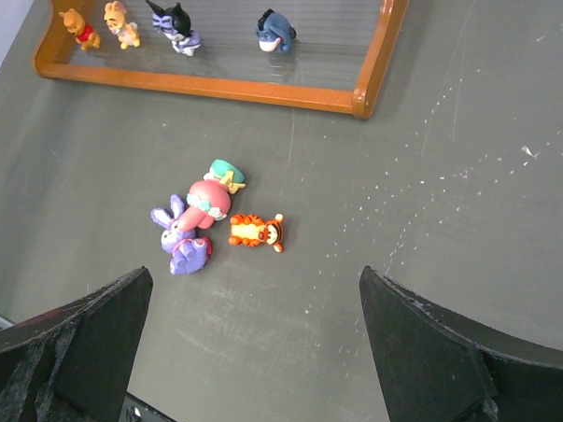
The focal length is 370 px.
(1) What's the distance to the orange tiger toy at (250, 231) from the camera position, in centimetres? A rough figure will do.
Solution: ~33cm
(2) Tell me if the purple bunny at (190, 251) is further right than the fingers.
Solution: no
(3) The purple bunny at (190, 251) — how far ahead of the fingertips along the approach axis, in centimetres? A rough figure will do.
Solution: ~12cm
